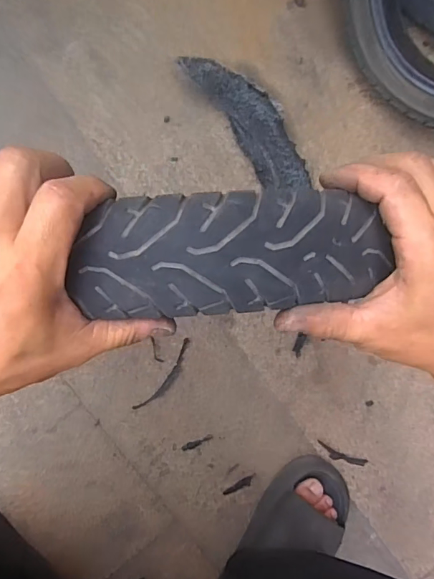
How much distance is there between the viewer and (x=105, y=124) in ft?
1.900

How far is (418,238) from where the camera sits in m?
0.235

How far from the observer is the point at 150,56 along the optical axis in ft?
1.925

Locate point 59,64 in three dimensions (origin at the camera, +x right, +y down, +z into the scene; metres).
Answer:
(-0.196, -0.275, 0.570)

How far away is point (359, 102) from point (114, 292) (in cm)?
53.0

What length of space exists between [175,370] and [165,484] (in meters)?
0.149

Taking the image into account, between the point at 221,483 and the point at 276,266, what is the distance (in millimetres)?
448

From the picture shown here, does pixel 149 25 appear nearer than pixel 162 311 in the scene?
No

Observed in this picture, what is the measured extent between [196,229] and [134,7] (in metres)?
0.491

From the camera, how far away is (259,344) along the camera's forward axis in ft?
1.970

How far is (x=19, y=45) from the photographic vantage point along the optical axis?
0.559m

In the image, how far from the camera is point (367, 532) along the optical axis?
619 millimetres

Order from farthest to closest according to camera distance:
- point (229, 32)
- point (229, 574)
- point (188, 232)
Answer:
point (229, 32) > point (229, 574) > point (188, 232)

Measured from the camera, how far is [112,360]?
568 millimetres

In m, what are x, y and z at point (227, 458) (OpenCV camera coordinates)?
(0.013, 0.227, 0.590)

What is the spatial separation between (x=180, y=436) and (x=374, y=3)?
22.61 inches

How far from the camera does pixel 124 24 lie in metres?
0.584

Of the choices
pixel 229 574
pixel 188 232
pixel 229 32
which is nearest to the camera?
pixel 188 232

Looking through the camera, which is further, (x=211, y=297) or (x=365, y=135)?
(x=365, y=135)

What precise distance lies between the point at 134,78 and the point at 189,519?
571mm

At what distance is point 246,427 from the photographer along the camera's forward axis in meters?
0.595

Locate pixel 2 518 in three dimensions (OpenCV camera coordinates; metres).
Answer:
(-0.265, 0.283, 0.530)

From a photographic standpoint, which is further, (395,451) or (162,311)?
(395,451)
